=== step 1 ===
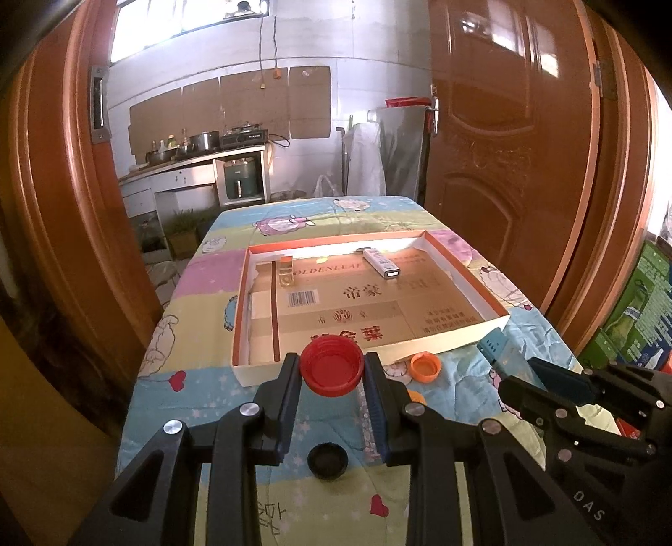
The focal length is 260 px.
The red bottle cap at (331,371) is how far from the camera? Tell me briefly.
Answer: About 11.5 centimeters.
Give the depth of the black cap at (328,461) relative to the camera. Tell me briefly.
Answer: Somewhere near 16.2 centimeters.
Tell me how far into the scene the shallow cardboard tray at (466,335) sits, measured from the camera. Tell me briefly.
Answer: Roughly 24.3 centimeters.
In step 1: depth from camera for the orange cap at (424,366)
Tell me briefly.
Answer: Approximately 23.1 centimeters.
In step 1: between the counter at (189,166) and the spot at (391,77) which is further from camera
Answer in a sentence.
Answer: The spot at (391,77) is further.
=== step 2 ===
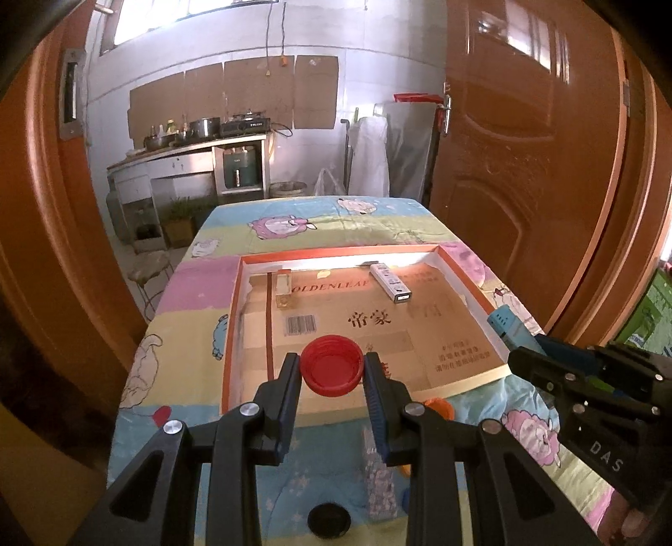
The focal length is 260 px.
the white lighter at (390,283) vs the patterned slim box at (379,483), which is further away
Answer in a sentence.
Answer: That's the white lighter.
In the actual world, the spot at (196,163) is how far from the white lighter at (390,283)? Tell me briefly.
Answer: Approximately 161.0 centimeters.
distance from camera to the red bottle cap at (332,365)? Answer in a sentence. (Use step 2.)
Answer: It's about 11.9 centimeters away.
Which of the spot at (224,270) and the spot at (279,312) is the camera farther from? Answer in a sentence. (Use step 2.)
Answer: The spot at (224,270) is more distant.
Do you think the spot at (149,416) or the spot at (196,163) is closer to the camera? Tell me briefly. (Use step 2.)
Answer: Should be the spot at (149,416).
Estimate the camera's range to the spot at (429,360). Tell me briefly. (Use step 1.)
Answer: Somewhere near 23.4 centimeters.
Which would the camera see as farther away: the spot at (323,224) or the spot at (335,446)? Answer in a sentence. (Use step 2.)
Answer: That would be the spot at (323,224).
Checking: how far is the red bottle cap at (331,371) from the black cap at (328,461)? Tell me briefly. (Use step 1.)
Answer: approx 10.0 centimeters
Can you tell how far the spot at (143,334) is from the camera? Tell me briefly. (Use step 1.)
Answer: Roughly 25.8 centimeters from the viewpoint.
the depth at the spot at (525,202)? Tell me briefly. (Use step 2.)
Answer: Approximately 53.0 centimeters.
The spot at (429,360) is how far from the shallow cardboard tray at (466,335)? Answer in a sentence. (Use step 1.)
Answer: It comes to 5.1 centimeters.
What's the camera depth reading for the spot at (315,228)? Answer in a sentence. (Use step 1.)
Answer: The spot at (315,228) sits about 50.5 centimeters away.
